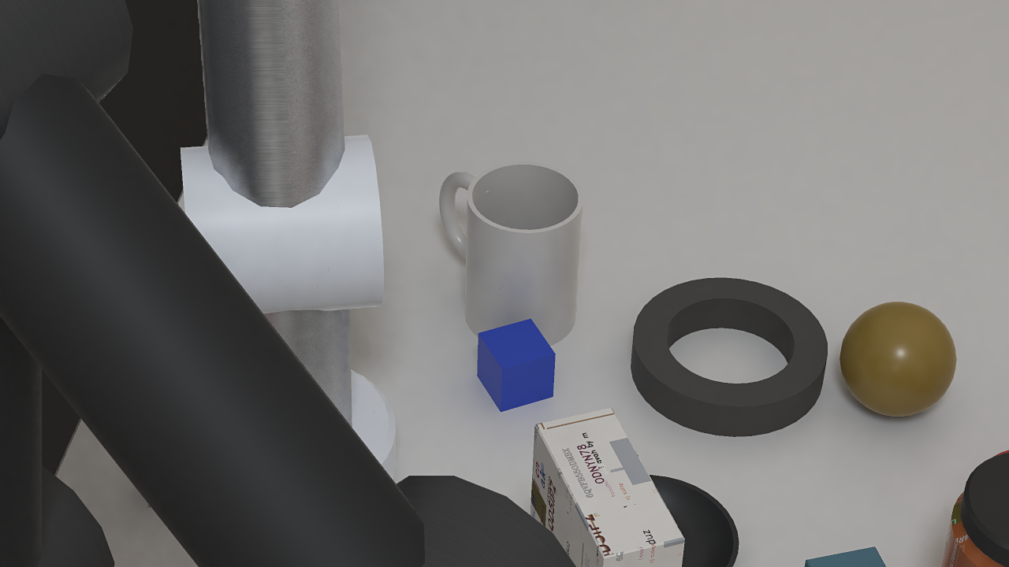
<question>What's the camera's distance to the ball at (898, 359)?</question>
<answer>approximately 1.26 metres</answer>
<question>How far is pixel (768, 348) from me, looking through this camera?</question>
<answer>approximately 1.34 metres</answer>
<question>How distant is the mug at (517, 257) from pixel (832, 229)?</question>
<answer>approximately 0.25 metres</answer>
